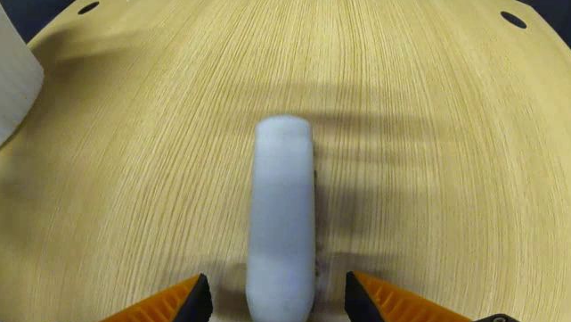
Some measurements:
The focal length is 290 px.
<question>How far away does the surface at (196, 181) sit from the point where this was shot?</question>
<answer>~182 mm</answer>
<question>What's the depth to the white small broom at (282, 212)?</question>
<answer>~133 mm</answer>
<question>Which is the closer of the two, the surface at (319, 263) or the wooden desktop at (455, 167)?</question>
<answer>the surface at (319, 263)</answer>
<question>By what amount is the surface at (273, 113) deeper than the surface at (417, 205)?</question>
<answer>~38 mm</answer>
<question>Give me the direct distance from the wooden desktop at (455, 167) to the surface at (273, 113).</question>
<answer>~139 mm</answer>
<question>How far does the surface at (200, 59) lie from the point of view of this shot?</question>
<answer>~239 mm</answer>
